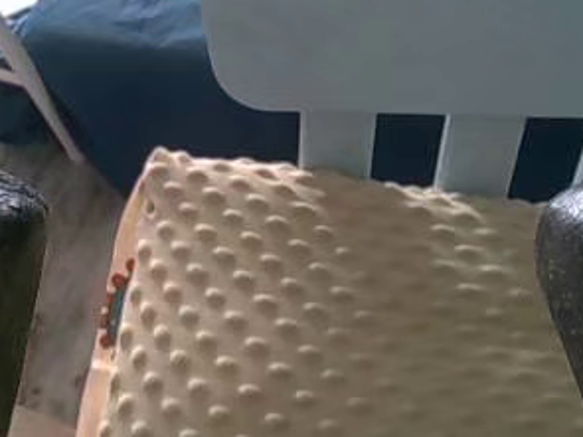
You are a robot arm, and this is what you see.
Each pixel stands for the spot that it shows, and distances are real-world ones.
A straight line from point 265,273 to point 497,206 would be 154 mm long.
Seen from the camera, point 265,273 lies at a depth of 474 mm.
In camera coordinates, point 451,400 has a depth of 438 mm.
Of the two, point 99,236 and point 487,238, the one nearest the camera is point 487,238.
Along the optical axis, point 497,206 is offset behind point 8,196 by 422 mm.
